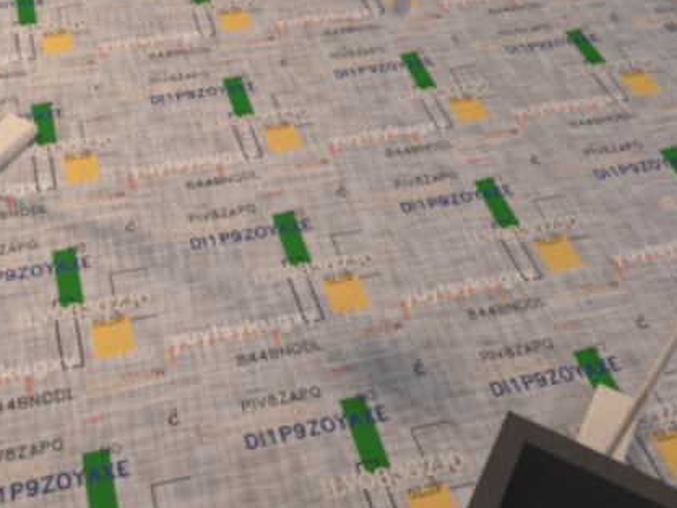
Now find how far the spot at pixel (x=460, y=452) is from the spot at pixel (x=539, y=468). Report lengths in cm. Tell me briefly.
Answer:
Roughly 18.0 cm.
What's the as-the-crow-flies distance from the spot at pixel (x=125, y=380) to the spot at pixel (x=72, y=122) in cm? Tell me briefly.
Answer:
That's roughly 27.4 cm.
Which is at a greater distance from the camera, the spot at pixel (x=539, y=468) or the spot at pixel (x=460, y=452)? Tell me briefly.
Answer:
the spot at pixel (x=460, y=452)
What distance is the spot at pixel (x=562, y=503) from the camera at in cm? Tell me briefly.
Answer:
Close to 48.6 cm.
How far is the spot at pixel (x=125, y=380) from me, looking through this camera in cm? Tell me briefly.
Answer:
Its depth is about 65.6 cm.
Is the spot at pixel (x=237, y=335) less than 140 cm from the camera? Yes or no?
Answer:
yes
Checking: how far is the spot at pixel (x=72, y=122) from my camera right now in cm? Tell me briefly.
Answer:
Around 81.7 cm.
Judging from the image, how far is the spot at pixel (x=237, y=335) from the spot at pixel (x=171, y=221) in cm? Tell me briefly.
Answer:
Somewhere around 12.2 cm.
